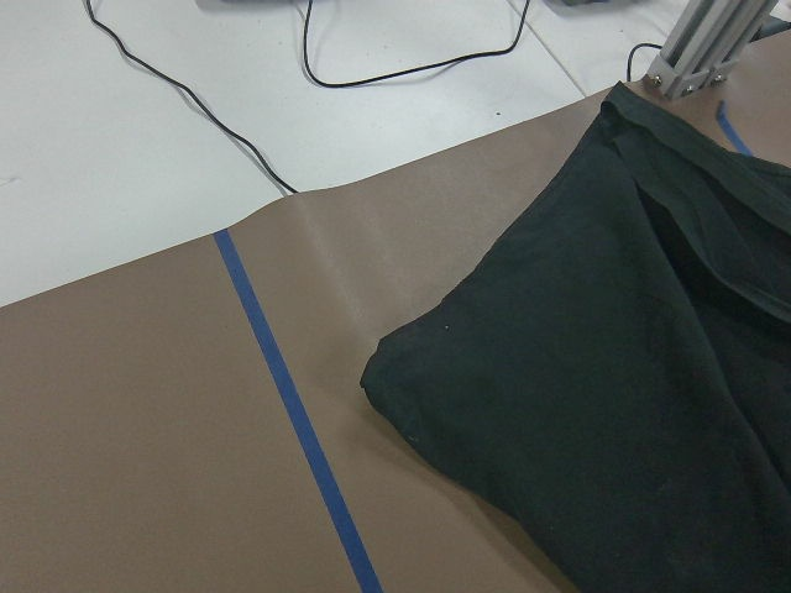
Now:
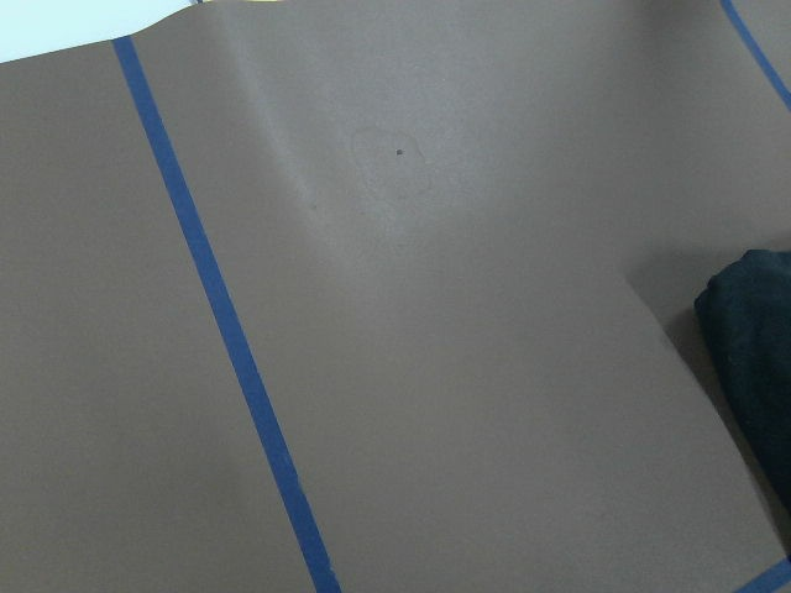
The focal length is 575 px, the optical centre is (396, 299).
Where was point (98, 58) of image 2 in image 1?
[201, 248]
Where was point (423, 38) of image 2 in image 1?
[464, 202]
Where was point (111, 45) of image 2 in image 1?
[212, 237]
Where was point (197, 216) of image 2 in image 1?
[287, 376]
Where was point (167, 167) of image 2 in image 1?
[261, 335]
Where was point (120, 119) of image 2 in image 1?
[221, 298]
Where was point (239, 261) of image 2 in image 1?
[323, 412]
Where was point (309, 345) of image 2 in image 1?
[387, 484]
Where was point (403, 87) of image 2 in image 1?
[450, 246]
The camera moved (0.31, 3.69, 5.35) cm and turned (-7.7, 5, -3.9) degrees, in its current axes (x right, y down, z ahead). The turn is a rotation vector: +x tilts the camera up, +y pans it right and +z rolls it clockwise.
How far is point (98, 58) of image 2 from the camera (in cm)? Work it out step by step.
In image 1: (201, 248)
Lens distortion: small
Corrected for the turn = (201, 248) rotated by (7.7, -5, 3.9) degrees = (145, 150)
Disparity in y = 150 - 58 = 92 px
Pixels from centre = 150 - 299 = -149 px
Depth = (focal length * move down - pixels from centre * move ahead) / disparity = (575 * 3.69 - (-149) * 5.35) / 92 = (2121.75 - (-797.15)) / 92 = 2918.9 / 92 = 31.7 cm
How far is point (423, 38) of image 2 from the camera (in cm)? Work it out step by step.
In image 1: (464, 202)
Lens distortion: small
Corrected for the turn = (464, 202) rotated by (7.7, -5, 3.9) degrees = (424, 125)
Disparity in y = 125 - 38 = 87 px
Pixels from centre = 125 - 299 = -174 px
Depth = (focal length * move down - pixels from centre * move ahead) / disparity = (575 * 3.69 - (-174) * 5.35) / 87 = (2121.75 - (-930.9)) / 87 = 3052.65 / 87 = 35.1 cm
